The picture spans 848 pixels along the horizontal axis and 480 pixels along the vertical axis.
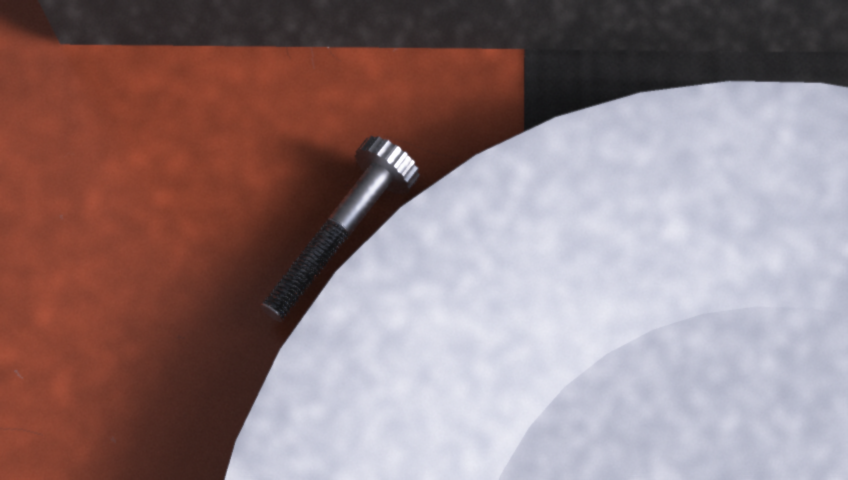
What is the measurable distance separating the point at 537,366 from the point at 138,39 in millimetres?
122

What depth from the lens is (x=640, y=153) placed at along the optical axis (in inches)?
9.55

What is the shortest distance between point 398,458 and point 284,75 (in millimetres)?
99

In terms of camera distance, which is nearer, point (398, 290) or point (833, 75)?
point (398, 290)

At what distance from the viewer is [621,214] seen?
23.9 cm

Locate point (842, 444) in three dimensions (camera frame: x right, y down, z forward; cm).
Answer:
(8.2, 4.0, 22.5)

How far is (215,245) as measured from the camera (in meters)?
0.25

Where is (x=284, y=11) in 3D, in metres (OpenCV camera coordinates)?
(-0.031, -0.052, 0.260)

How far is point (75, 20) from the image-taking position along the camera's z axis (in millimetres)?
265

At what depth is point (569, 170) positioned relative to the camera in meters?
0.24

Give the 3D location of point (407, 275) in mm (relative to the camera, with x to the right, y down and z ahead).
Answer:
(-3, 7, 231)

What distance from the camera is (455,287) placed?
23.1 centimetres

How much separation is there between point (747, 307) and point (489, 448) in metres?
0.06

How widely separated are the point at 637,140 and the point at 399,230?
54 millimetres

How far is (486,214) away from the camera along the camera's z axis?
0.24 metres

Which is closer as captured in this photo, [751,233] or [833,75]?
[751,233]

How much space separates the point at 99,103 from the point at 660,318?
0.445 ft

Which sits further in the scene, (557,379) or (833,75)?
(833,75)

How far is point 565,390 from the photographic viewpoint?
0.755 feet

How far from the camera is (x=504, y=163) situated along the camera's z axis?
24.0 centimetres

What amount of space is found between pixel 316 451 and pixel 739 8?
134mm
